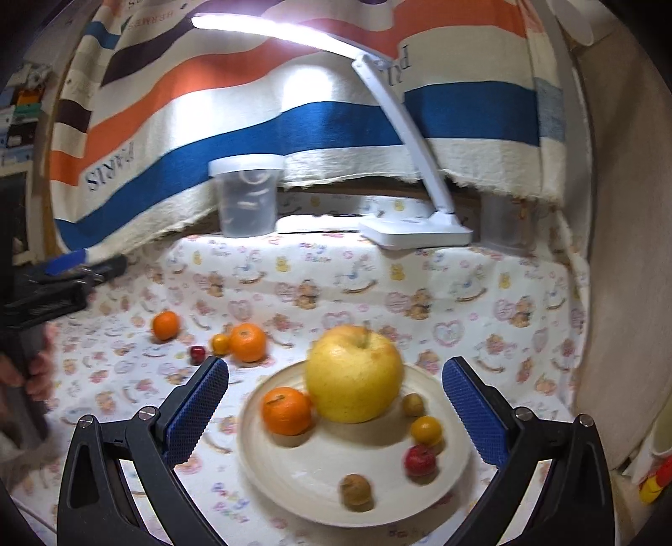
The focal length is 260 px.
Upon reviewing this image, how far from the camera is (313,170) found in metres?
0.303

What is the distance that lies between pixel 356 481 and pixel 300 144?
353 mm

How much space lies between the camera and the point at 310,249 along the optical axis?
292mm

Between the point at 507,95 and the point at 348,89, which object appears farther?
the point at 348,89

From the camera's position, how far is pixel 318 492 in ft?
0.465

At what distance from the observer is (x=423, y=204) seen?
0.360 m

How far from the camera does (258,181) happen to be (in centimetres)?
29.9

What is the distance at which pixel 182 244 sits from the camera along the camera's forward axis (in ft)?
1.068

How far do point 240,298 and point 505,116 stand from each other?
374 millimetres

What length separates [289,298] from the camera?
0.310 m

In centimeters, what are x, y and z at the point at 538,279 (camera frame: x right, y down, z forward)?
(24.5, -0.5, 24.2)

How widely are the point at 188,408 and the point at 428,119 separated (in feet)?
1.025

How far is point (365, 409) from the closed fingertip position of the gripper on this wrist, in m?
0.085

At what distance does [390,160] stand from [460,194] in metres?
0.114

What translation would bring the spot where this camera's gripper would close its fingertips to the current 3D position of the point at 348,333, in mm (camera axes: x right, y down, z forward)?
(10, 7, 95)

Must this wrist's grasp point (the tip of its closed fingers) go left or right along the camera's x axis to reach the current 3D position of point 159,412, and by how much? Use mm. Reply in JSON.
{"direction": "left", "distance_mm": 58}

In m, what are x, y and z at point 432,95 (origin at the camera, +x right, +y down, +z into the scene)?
(0.104, -0.203, 0.210)

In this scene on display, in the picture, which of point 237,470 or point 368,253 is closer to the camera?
point 237,470

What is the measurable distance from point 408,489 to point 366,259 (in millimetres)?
228

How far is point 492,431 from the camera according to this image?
6.0 centimetres

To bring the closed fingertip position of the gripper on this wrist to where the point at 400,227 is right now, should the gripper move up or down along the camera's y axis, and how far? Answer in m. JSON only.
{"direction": "up", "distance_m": 0.097}

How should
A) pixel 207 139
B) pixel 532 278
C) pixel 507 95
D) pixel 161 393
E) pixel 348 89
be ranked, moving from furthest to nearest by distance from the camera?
pixel 207 139
pixel 348 89
pixel 532 278
pixel 161 393
pixel 507 95

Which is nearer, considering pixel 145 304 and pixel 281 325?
pixel 281 325

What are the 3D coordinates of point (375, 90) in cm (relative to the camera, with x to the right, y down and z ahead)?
(4.4, -21.4, 22.6)

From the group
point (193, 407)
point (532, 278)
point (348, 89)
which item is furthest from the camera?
point (348, 89)

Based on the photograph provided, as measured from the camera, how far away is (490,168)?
0.202m

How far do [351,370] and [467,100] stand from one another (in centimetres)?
27.6
